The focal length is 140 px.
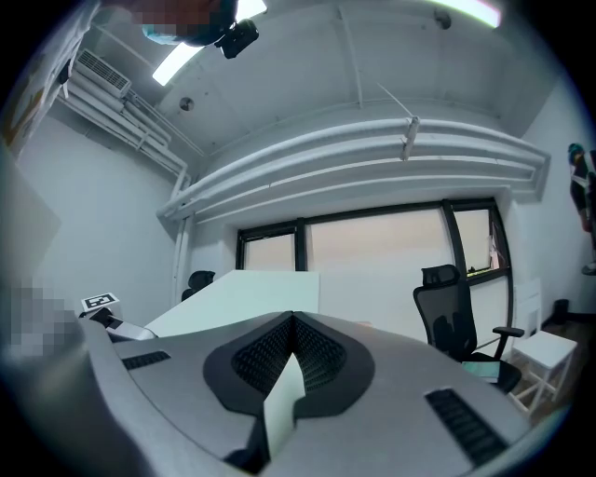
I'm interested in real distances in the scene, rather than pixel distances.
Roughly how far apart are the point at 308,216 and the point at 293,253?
1.434 ft

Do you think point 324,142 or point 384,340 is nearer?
point 384,340

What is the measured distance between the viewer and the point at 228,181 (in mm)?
1301

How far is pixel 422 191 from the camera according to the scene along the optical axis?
3.197ft

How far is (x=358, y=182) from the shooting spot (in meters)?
1.17

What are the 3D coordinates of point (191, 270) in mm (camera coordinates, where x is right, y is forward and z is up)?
(-1430, 1665, -402)

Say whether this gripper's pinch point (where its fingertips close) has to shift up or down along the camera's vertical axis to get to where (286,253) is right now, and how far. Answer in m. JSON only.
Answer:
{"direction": "down", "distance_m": 0.087}

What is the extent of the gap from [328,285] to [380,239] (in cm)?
67.7

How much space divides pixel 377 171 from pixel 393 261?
82.9 cm

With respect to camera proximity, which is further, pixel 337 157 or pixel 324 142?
pixel 337 157

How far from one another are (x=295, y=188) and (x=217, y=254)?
115.5cm

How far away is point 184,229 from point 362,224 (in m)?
2.24

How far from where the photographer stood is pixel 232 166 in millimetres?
1026

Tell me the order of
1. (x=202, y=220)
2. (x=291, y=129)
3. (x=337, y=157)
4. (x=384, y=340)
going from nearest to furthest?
(x=384, y=340), (x=337, y=157), (x=291, y=129), (x=202, y=220)

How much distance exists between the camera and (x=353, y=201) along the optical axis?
4.011 feet

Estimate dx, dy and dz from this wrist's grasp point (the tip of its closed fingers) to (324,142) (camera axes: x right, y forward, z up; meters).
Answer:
(0.197, 0.720, 0.717)

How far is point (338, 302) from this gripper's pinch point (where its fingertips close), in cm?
133.4

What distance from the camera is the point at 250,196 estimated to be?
143.1 cm

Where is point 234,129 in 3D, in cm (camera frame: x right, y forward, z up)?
(-90.5, 166.7, 163.1)

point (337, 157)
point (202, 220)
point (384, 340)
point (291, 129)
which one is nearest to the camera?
point (384, 340)

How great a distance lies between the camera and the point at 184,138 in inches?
59.63

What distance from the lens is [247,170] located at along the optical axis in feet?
3.44

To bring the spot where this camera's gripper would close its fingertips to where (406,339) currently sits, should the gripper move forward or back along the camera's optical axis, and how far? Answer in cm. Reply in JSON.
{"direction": "back", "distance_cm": 5.1}

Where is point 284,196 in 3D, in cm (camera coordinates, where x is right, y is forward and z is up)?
(-12.0, 142.6, 46.7)

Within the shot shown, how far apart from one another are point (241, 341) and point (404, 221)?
5.288 ft

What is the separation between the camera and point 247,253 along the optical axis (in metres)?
1.75

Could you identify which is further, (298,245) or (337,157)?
(298,245)
